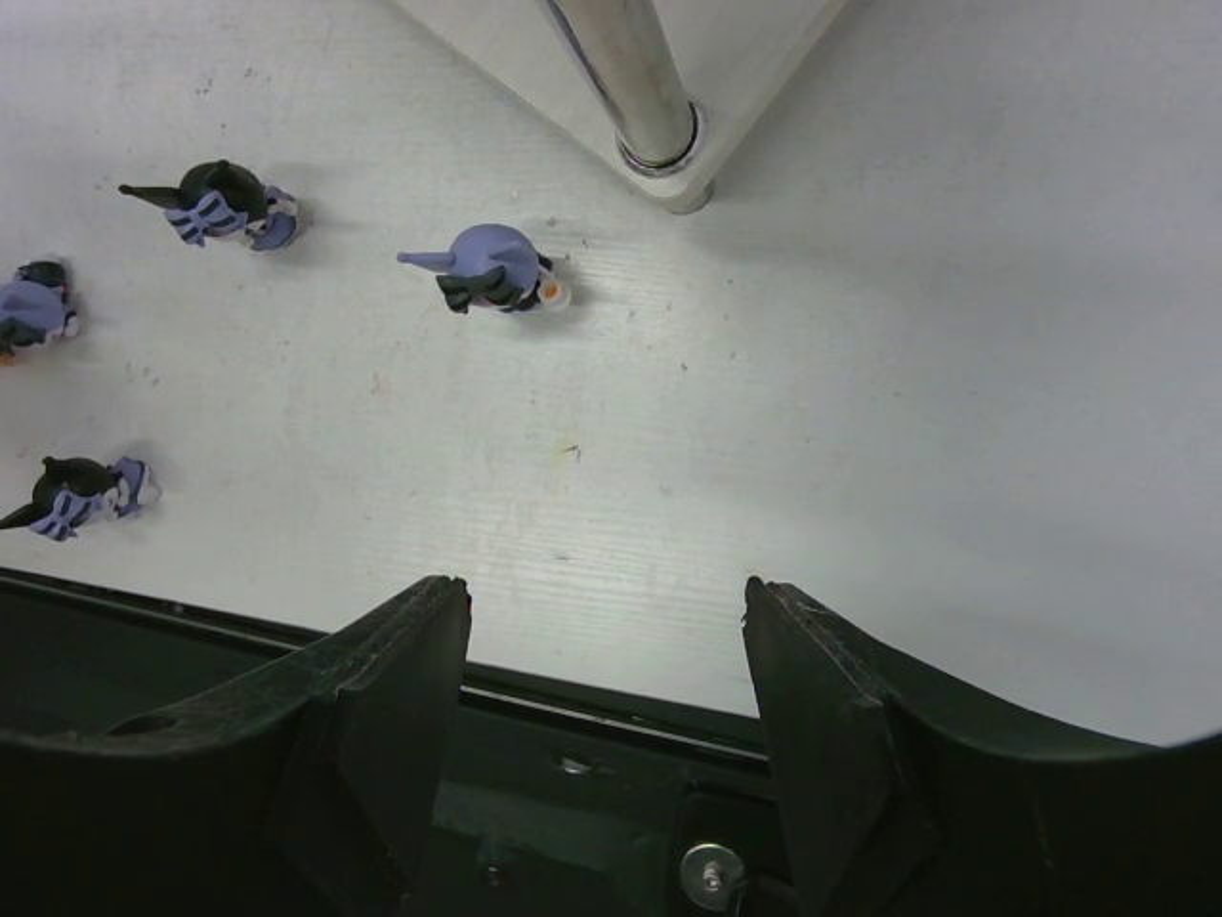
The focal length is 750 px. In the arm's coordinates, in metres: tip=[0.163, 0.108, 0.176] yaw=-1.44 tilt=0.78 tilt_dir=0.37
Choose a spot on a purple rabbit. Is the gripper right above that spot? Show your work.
Purple rabbit: at (489, 268)
Spot straight below the gripper: (694, 453)
Gap right in the picture ≈ -0.073 m
Gap up in the picture ≈ 0.074 m
Picture right, in the arm's axes = (cos(yaw), sin(yaw)) = (cos(-1.44), sin(-1.44)) = (0.130, -0.991)
Picture up, in the arm's axes = (-sin(yaw), cos(yaw)) = (0.991, 0.130)
Move = gap right × picture right + gap up × picture up = -0.073 × (0.130, -0.991) + 0.074 × (0.991, 0.130) = (0.064, 0.082) m
New position = tip + move = (0.163, 0.108) + (0.064, 0.082) = (0.227, 0.190) m
Length of the move = √(0.064² + 0.082²) = 0.104 m
Lined up (within 0.02 m)? 0.104 ≥ 0.02, so no
